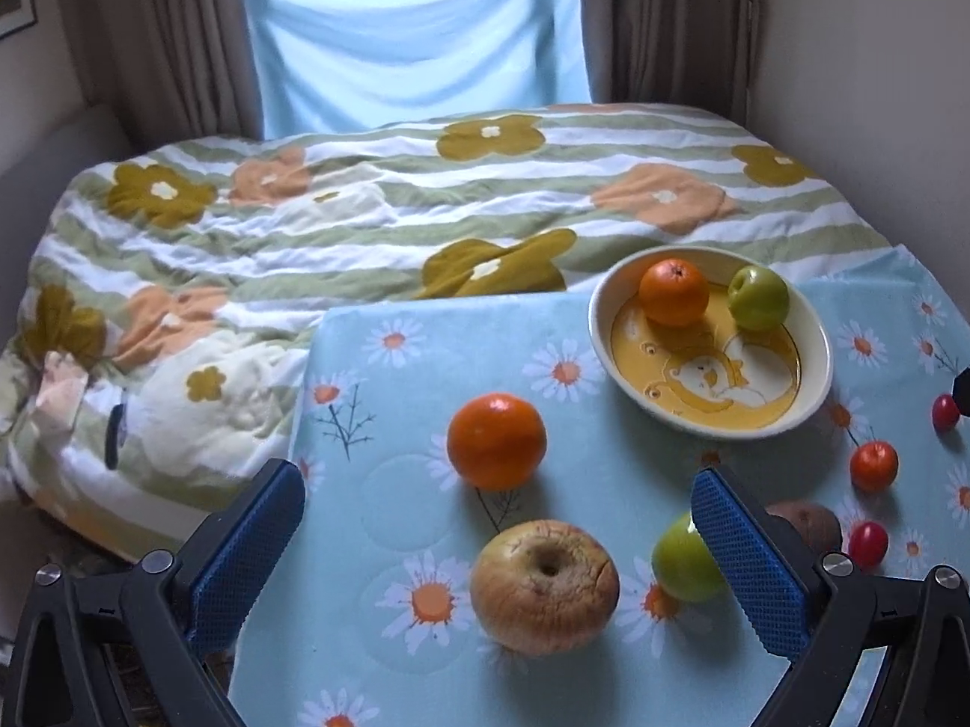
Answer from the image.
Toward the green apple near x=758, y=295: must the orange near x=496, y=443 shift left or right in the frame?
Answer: Right
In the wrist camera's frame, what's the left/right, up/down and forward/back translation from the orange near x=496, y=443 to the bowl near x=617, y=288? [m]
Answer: Right 0.098 m, up 0.100 m and forward 0.114 m
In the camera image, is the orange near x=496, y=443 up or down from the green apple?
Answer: Down
